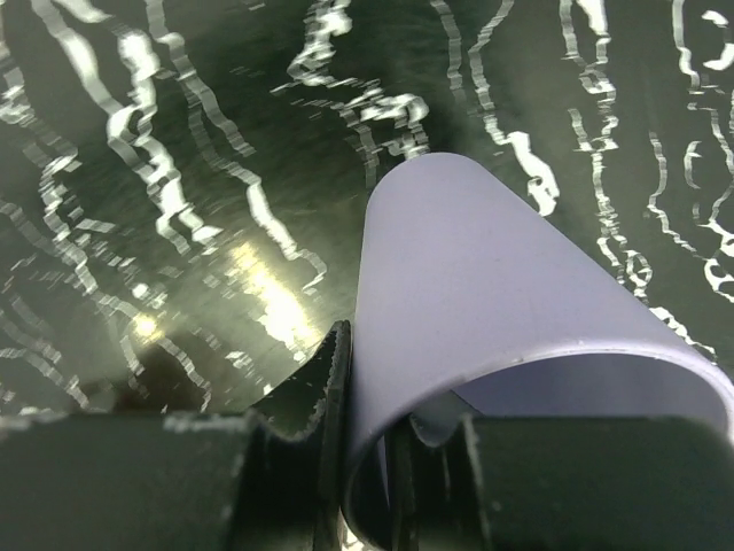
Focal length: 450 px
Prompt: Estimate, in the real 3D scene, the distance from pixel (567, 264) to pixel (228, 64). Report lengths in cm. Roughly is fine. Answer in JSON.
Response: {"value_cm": 20}

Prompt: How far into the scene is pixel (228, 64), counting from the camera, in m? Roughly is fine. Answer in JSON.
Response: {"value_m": 0.22}

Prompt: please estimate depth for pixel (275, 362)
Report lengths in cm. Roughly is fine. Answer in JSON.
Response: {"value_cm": 29}

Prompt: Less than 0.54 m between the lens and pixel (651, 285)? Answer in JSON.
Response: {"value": true}

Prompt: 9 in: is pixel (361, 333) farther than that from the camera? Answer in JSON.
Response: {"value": false}

